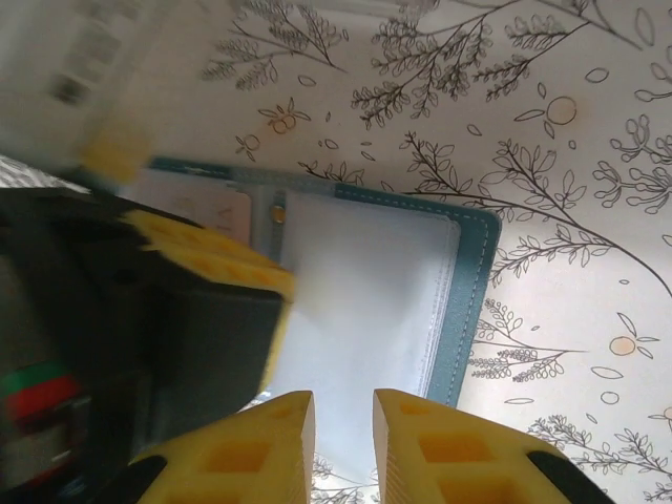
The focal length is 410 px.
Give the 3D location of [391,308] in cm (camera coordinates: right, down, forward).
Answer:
(2.1, 2.2, 16.2)

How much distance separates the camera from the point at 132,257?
0.091 metres

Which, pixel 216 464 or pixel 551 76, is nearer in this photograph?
pixel 216 464

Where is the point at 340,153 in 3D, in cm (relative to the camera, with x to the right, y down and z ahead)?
(0.1, -3.6, 15.1)

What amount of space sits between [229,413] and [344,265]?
6.8 centimetres

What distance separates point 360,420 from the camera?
180mm

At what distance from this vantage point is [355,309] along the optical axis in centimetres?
16.4

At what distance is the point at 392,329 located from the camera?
0.540 ft

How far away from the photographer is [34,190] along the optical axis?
96mm

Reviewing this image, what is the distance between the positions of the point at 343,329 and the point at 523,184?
8.7 cm

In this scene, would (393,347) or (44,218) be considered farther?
(393,347)

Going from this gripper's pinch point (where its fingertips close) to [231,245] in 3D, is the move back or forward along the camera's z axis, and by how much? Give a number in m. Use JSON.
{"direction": "forward", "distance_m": 0.048}

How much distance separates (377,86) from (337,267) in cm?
6.7

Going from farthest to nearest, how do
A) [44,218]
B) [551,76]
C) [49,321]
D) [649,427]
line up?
[649,427], [551,76], [44,218], [49,321]

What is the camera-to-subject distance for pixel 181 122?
0.520 ft

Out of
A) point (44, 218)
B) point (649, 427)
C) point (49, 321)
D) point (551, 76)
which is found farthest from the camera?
point (649, 427)

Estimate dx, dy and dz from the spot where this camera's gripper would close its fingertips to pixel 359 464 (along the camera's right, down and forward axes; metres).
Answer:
(0.008, 0.064, 0.096)

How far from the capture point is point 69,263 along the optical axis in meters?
0.077

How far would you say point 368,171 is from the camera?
0.151 m

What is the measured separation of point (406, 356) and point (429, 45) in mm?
116

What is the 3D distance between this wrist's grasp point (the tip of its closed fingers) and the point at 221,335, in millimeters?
34

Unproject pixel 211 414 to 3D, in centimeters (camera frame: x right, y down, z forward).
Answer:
(-3.4, 4.4, 11.0)

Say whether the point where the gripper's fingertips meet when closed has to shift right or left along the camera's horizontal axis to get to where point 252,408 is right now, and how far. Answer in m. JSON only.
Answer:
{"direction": "left", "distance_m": 0.018}

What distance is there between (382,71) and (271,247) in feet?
0.251

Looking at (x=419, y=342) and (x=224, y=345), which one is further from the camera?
(x=419, y=342)

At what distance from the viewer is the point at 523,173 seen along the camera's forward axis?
14.1 centimetres
